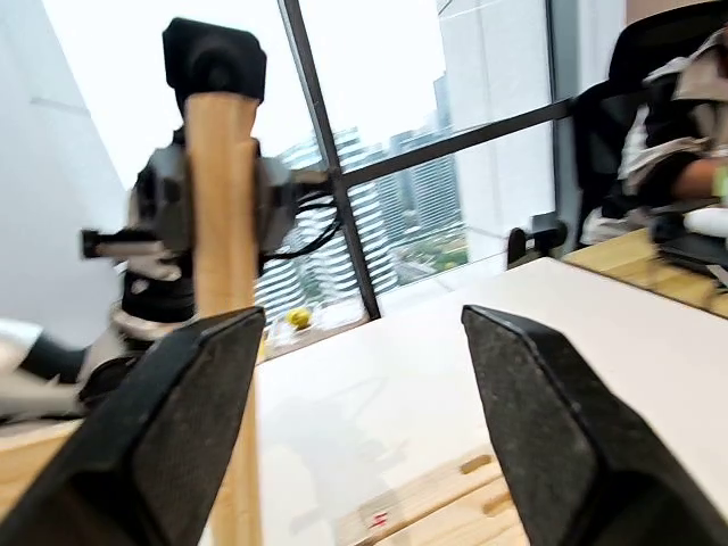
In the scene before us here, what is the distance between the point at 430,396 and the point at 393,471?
0.11 metres

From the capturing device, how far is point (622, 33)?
1.01m

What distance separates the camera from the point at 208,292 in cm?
15.9

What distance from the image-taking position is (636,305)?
0.47 meters

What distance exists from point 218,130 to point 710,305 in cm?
58.4

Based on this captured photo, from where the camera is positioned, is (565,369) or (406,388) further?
(406,388)

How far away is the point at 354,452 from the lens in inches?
15.01

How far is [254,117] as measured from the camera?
162 mm

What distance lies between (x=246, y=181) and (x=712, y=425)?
41.2 cm

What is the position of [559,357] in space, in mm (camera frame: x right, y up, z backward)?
(36, -12, -64)

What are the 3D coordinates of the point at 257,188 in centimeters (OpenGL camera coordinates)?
(-4.8, 4.8, -15.7)

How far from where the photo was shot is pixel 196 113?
0.15 m

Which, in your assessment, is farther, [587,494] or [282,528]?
[282,528]

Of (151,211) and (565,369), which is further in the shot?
(151,211)

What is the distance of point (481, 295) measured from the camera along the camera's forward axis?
625mm

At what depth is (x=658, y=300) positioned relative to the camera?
46.7 cm

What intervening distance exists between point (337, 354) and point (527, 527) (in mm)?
519

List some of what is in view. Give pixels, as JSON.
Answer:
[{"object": "window", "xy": [386, 104]}]
